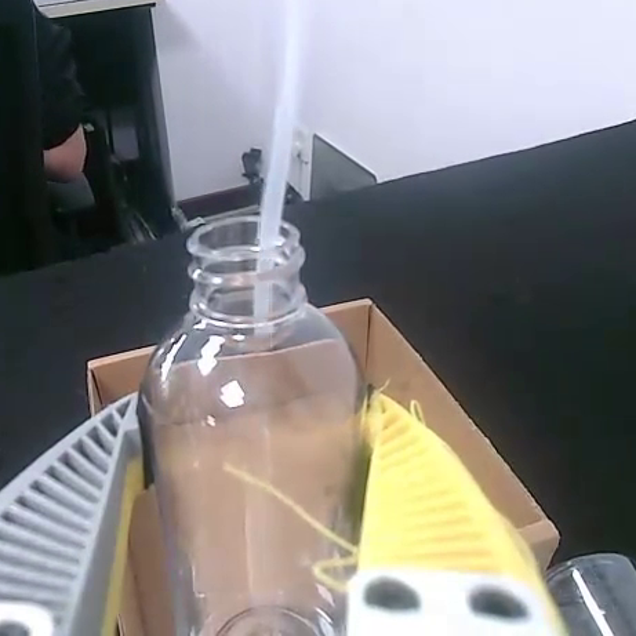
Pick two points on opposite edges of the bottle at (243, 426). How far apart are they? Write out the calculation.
Physical span ≈ 3.9 cm
Opposite edges: (142, 426), (359, 426)
Span in the image = 359 − 142 = 217 px
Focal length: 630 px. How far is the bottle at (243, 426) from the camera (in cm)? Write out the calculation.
Distance from the camera = focal length × physical span ÷ span in the image = 630 × 3.9 ÷ 217 = 11.3 cm
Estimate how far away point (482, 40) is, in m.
0.910
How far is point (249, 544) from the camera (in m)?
0.109
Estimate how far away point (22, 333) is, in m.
0.432
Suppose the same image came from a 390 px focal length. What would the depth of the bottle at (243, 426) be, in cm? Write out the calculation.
Distance from the camera = focal length × physical span ÷ span in the image = 390 × 3.9 ÷ 217 = 7.0 cm
